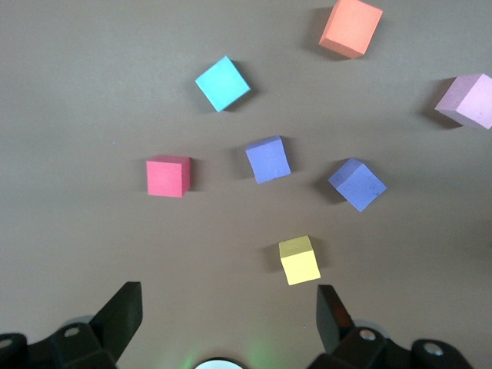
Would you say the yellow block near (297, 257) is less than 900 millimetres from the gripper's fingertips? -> Yes
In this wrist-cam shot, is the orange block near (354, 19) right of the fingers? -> Yes
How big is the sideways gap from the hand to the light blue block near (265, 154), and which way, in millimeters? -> For the light blue block near (265, 154): 37 millimetres right.
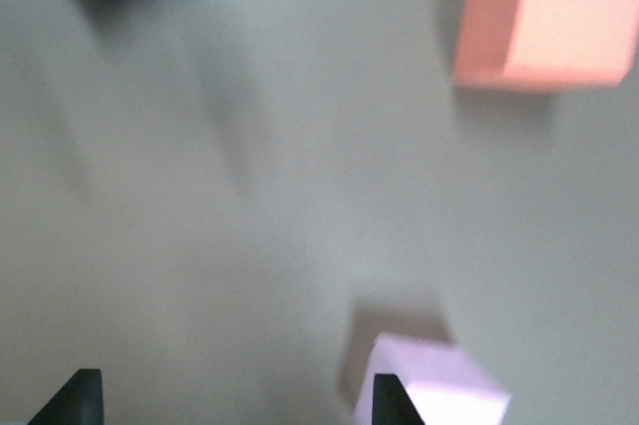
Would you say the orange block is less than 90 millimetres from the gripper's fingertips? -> No
